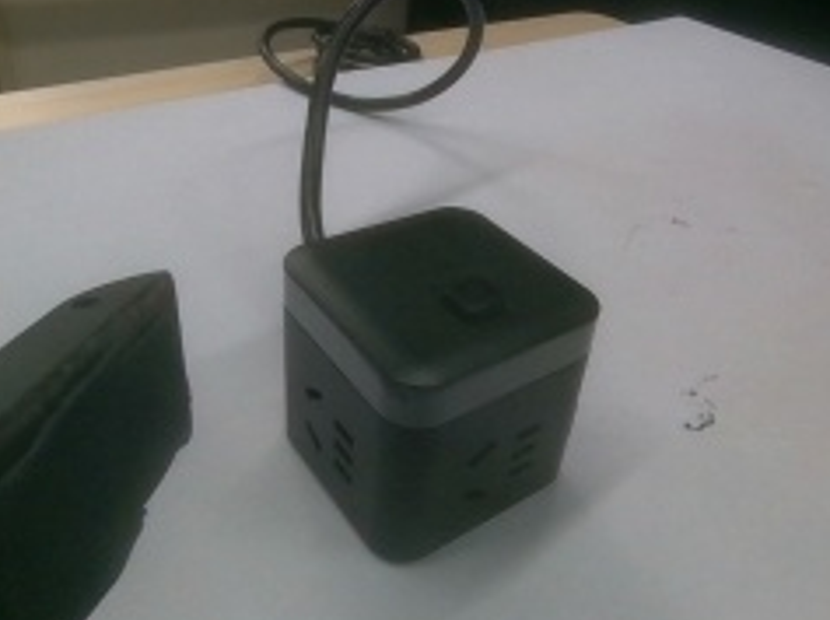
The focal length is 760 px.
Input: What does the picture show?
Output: A black cube-shaped power strip with a cable stands on a white surface, with a dark gripper finger at the left edge.
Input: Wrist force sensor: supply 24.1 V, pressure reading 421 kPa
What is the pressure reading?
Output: 421 kPa
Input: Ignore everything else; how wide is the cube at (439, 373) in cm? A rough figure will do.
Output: 7
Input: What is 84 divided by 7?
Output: 84 divided by 7 is 12.
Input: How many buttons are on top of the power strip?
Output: There is one button on top of it.
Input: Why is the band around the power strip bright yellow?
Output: The band isn't yellow; it is grey.
